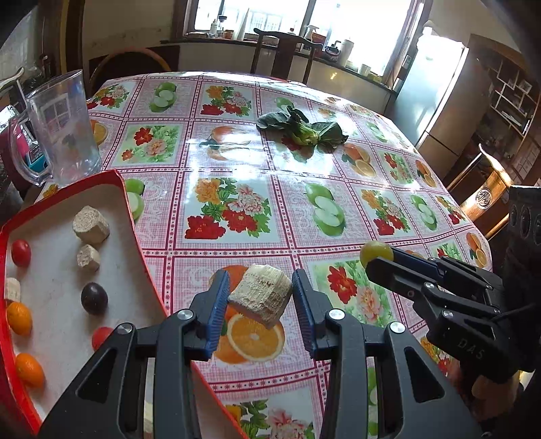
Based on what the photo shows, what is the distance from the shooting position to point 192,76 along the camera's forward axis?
34.1cm

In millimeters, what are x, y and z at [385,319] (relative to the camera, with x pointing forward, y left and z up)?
(180, -139, -108)

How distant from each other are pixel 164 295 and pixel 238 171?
0.180 meters

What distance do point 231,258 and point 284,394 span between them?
0.134 m

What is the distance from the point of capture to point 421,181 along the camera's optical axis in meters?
0.390

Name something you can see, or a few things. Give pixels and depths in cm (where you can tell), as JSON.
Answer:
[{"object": "leafy green vegetable", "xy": [302, 130], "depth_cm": 32.2}, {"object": "fruit-print tablecloth", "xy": [236, 158], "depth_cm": 28.4}, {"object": "dark plum", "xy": [93, 297], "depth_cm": 11.8}, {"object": "red tray", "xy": [114, 205], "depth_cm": 19.2}, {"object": "clear plastic pitcher", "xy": [62, 126]}]

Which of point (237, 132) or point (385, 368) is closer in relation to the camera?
point (385, 368)

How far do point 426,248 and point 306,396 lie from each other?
29.4 centimetres

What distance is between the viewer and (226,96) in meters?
0.350

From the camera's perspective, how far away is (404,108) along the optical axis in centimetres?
118.8

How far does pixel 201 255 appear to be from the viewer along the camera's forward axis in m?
0.189

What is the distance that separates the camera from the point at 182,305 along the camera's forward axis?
0.157m

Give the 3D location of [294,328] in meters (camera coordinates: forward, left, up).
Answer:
(0.164, -0.030, -0.094)

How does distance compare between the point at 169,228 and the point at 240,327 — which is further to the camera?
the point at 169,228

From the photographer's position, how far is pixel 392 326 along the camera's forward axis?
65 mm

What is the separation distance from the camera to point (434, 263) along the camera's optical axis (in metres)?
0.117

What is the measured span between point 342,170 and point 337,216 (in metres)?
0.114

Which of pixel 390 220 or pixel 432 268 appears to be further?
pixel 390 220
